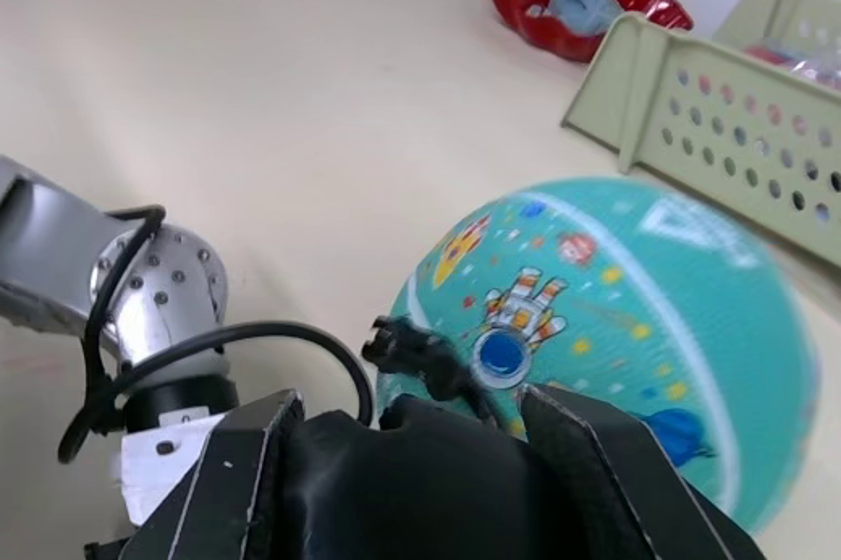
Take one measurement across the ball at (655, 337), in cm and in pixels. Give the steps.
Actual size ≈ 15.1 cm
Edge pixels: (435, 247), (813, 402)
Apparent size = √((813 − 435)² + (402 − 247)²) = 409 px
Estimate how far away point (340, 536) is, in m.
0.069
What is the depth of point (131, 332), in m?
0.261
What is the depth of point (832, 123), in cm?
42.7
